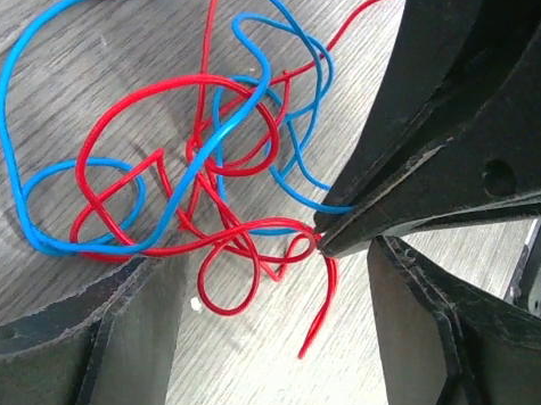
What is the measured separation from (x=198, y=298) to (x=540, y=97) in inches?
4.73

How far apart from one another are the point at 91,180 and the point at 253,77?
0.216ft

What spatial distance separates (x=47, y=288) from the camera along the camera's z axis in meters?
0.13

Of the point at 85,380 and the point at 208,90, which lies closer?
the point at 85,380

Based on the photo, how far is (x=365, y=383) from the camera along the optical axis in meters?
0.22

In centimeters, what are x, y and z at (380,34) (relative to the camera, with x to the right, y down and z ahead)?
(5.1, -7.8, 22.2)

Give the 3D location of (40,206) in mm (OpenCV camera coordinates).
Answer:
(-59, 1, 128)

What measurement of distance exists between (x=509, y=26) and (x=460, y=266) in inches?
8.42

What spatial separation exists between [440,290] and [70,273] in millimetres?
95

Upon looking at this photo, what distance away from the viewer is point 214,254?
16.2 cm

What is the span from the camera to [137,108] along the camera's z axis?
145mm

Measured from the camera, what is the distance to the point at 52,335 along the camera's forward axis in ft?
0.25

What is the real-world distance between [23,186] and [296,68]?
4.16 inches

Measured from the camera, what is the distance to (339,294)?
20.8 centimetres

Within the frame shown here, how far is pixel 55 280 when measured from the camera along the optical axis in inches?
5.18

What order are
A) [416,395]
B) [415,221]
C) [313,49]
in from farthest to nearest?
[313,49] > [415,221] > [416,395]

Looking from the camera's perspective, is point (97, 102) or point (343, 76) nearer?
point (97, 102)

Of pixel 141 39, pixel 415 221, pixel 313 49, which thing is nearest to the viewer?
pixel 415 221

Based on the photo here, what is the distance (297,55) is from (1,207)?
0.12m

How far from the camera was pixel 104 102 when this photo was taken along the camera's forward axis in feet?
0.45

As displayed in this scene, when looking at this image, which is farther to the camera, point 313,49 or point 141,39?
point 313,49

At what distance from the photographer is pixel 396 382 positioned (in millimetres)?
112

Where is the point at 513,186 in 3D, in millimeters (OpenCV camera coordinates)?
(45, -3, 89)
